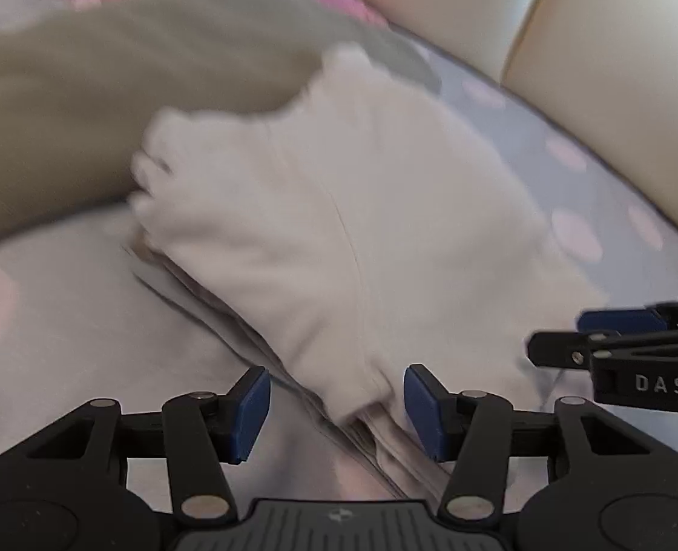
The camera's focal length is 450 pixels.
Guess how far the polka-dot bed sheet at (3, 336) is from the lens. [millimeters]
208 mm.

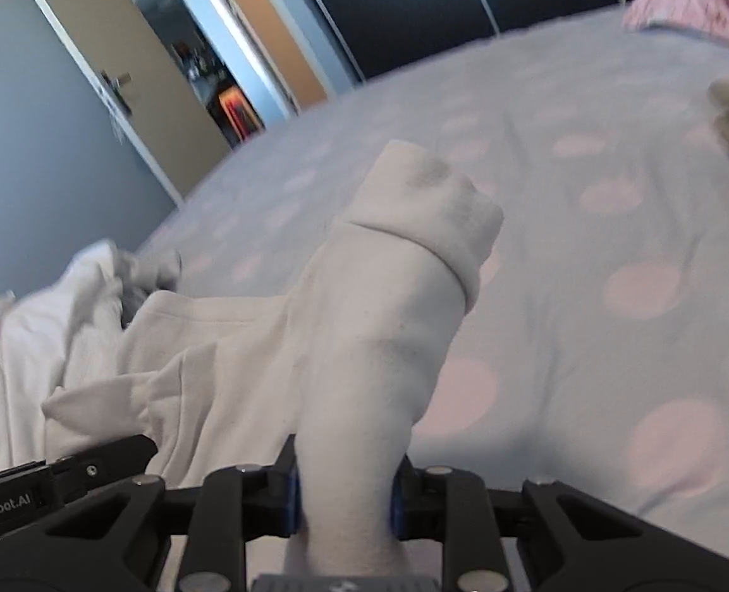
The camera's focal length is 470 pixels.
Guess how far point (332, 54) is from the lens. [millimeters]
2399 mm.

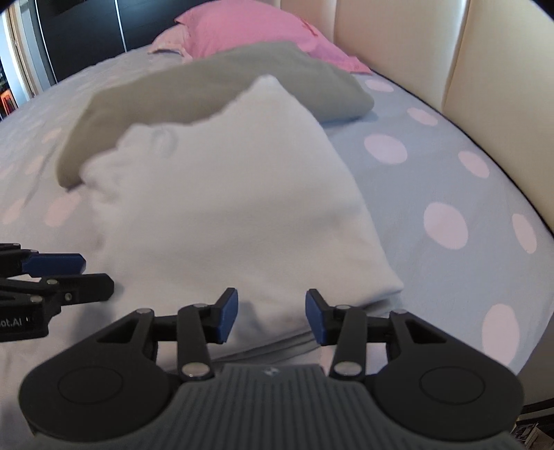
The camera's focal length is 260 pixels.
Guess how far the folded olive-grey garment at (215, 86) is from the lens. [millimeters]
370 mm.

